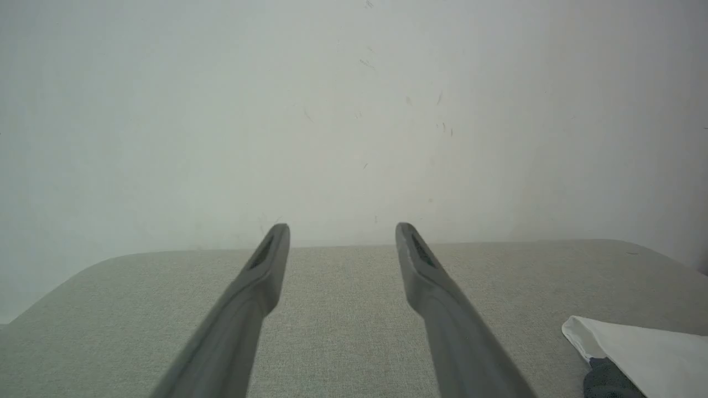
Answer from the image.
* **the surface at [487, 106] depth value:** 54.6 centimetres
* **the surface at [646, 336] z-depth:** 26.6 centimetres
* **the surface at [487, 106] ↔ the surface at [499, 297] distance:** 37.8 centimetres
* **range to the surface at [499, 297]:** 34.1 centimetres
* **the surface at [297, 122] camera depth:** 53.6 centimetres
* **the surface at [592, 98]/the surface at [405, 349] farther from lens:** the surface at [592, 98]
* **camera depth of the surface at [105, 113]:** 50.7 centimetres
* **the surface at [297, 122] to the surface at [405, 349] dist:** 42.7 centimetres
